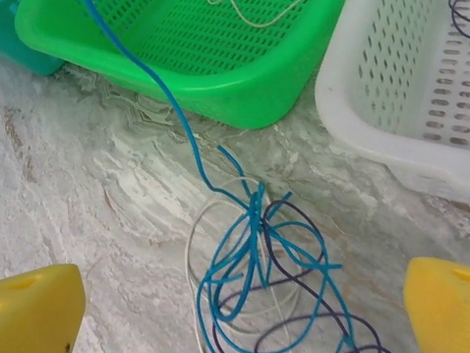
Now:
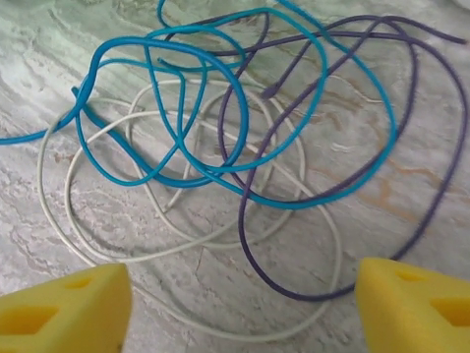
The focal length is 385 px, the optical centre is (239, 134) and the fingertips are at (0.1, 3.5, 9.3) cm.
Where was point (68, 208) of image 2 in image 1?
[155, 276]
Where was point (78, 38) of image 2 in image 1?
[170, 164]
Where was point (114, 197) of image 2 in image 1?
[183, 272]
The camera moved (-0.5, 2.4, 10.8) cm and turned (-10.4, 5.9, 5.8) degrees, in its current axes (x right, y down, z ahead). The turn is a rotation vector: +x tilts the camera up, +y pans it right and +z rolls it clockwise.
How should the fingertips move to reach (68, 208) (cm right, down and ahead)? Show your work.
Same point in image 1: (155, 276)
Lens distortion: small
Corrected for the turn = (155, 276) rotated by (10.4, -5.9, -5.8) degrees = (129, 213)
Parallax in x = 129 - 68 = 61 px
Pixels from centre = 129 - 239 = -110 px
Depth = (focal length * move right - pixels from centre * move ahead) / parallax = (385 * (-0.5) - (-110) * 10.8) / 61 = (-192.5 - (-1188)) / 61 = 995.5 / 61 = 16.3 cm
Right of the camera = (x - centre x) * depth / focal length = (68 - 239) * 16.3 / 385 = -7.2 cm
Down from the camera = (y - centre y) * depth / focal length = (208 - 134) * 16.3 / 385 = 3.1 cm
Offset = (right, down, depth) - fingertips = (-7.2, 3.1, 16.3) - (0.1, 3.5, 9.3) = (-7.3, -0.4, 7.0) cm
Would the fingertips close on that exact spot? no
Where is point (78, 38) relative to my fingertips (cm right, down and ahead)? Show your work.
Same point in image 1: (170, 164)
Lens distortion: small
Corrected for the turn = (170, 164) rotated by (10.4, -5.9, -5.8) degrees = (128, 103)
Parallax in y = 103 - 38 = 65 px
Pixels from centre = 103 - 134 = -31 px
Depth = (focal length * move down - pixels from centre * move ahead) / parallax = (385 * 2.4 - (-31) * 10.8) / 65 = (924 - (-334.8)) / 65 = 1258.8 / 65 = 19.4 cm
Right of the camera = (x - centre x) * depth / focal length = (78 - 239) * 19.4 / 385 = -8.1 cm
Down from the camera = (y - centre y) * depth / focal length = (38 - 134) * 19.4 / 385 = -4.8 cm
Offset = (right, down, depth) - fingertips = (-8.1, -4.8, 19.4) - (0.1, 3.5, 9.3) = (-8.2, -8.3, 10.1) cm
Would the fingertips close on that exact spot? no
